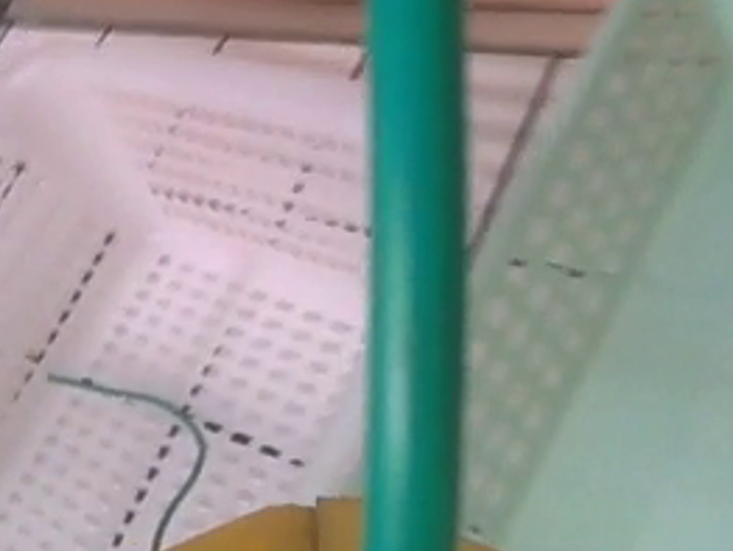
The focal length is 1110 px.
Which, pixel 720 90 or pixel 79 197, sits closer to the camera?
pixel 720 90

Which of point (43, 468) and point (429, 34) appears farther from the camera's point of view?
point (43, 468)

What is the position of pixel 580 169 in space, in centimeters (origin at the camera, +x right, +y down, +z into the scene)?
(6.8, -3.5, 35.9)

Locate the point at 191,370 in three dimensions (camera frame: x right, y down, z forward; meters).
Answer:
(-0.075, 0.040, 0.477)

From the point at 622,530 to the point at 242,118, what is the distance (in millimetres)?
191

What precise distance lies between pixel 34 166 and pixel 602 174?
259 millimetres

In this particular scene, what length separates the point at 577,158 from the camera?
14.08 inches

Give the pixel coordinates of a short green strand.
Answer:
(200,443)

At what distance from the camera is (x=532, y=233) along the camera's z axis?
1.141 ft

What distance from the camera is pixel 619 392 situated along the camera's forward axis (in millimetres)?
384

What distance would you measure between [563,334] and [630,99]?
3.21 inches

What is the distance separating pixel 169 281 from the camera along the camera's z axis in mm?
509

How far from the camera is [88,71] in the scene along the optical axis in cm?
45.0

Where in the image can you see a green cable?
[412, 32]

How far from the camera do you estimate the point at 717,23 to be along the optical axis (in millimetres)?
397

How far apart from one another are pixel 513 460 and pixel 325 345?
0.349 feet

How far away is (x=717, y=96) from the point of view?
412mm

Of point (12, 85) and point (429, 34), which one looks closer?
point (429, 34)

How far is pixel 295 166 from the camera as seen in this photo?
16.07 inches
